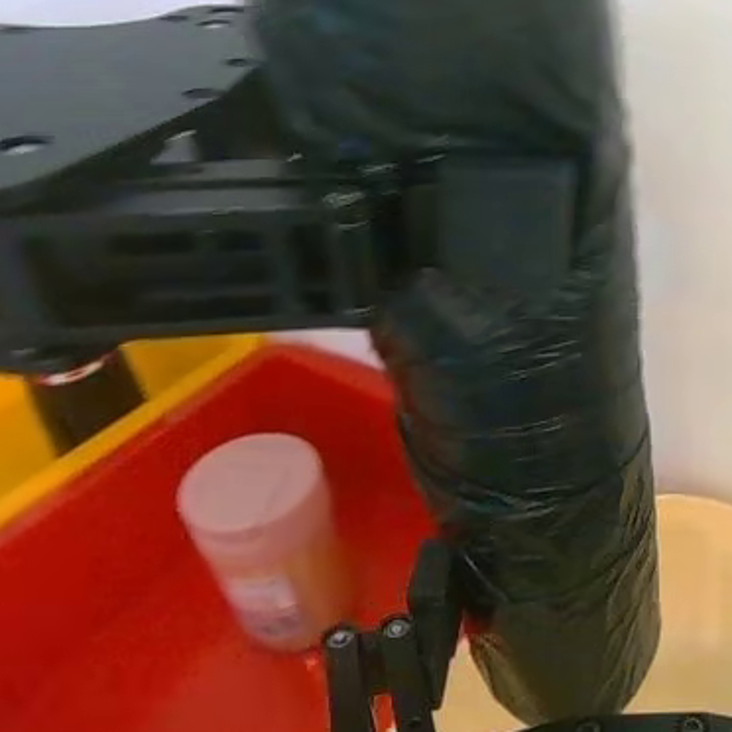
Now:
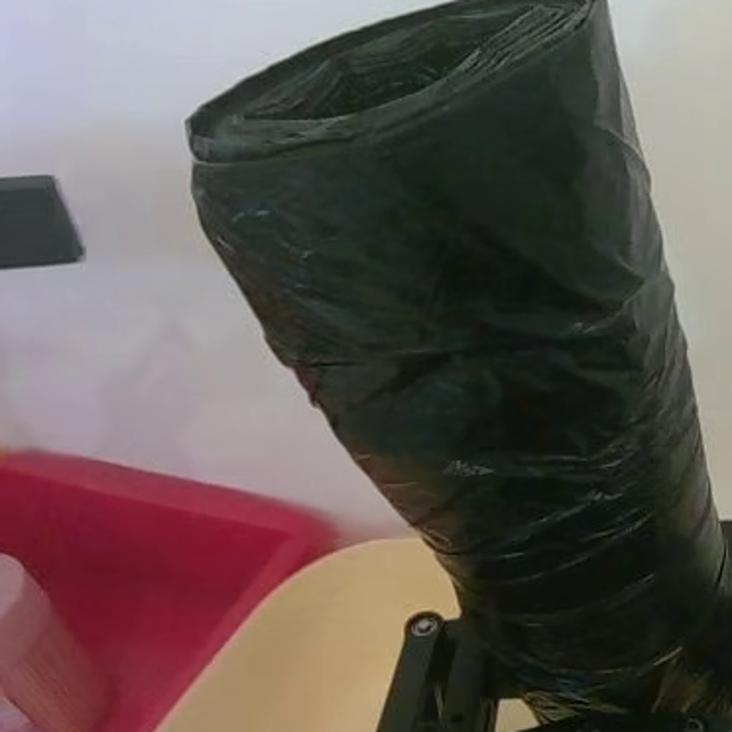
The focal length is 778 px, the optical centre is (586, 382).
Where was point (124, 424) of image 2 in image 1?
hidden
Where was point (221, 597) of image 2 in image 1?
hidden
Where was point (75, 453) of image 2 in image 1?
[344, 351]
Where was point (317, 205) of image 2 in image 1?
on the gripper
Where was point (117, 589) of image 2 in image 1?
[356, 491]
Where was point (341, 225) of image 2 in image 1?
on the gripper
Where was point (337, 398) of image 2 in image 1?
on the gripper
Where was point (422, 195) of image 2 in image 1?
on the gripper
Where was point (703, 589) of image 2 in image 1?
on the gripper
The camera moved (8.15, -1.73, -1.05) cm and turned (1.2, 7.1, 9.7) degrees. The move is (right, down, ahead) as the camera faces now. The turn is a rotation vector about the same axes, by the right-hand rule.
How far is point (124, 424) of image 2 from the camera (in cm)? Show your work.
Match in image 1: hidden, so can't triangulate
Estimated depth ~ 33.6 cm
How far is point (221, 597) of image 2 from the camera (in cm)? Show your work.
Match in image 1: hidden, so can't triangulate
Estimated depth ~ 36.4 cm
